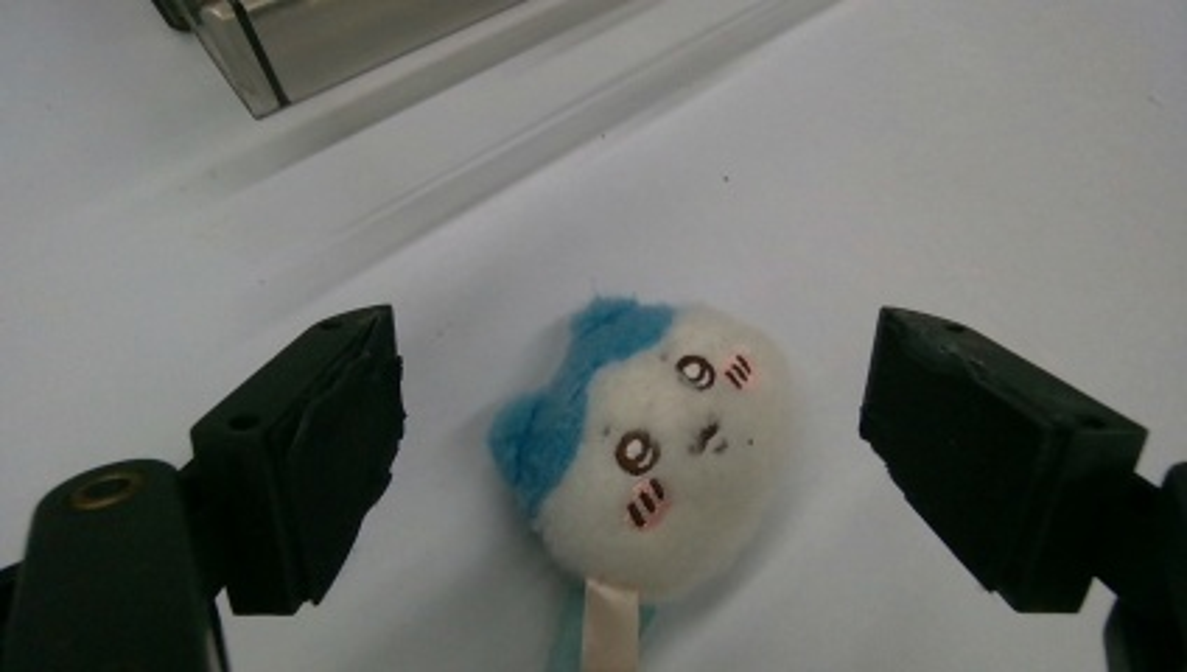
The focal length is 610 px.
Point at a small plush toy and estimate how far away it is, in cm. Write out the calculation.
Pixel: (639, 452)
Edges: (557, 560), (742, 324)
Span in pixels = √((742 - 557)² + (560 - 324)²) = 300 px
Real span ≈ 6.3 cm
Distance from the camera = focal length · real span / span in pixels = 610 · 6.3 / 300 = 12.8 cm
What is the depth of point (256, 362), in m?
0.146
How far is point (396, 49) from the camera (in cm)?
14.3
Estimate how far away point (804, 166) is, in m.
0.188
